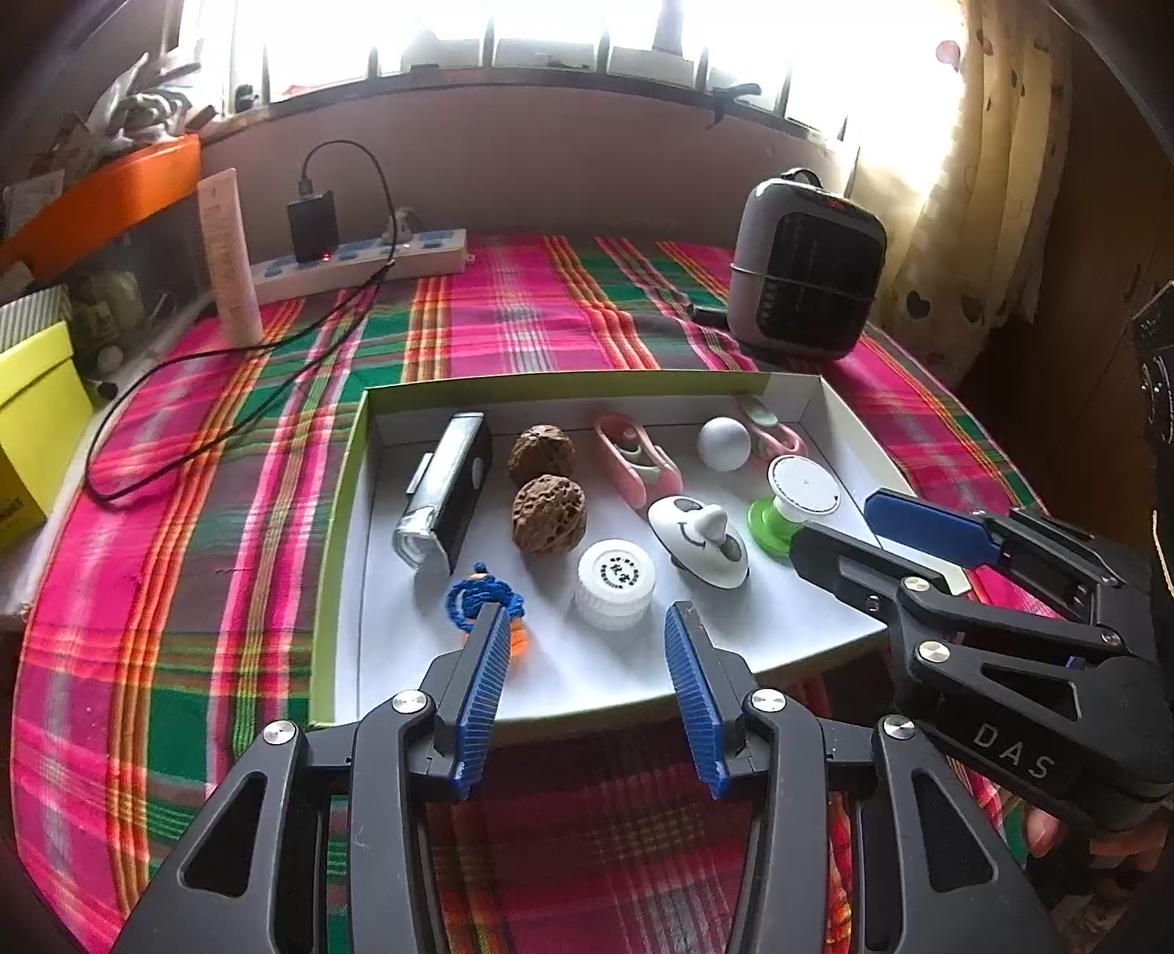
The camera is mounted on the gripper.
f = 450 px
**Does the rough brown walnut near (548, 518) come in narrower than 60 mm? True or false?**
true

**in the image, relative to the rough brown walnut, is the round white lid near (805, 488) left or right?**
right

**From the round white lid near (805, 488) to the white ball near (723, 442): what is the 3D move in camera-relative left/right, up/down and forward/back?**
25 mm left, 22 mm up, 34 mm forward

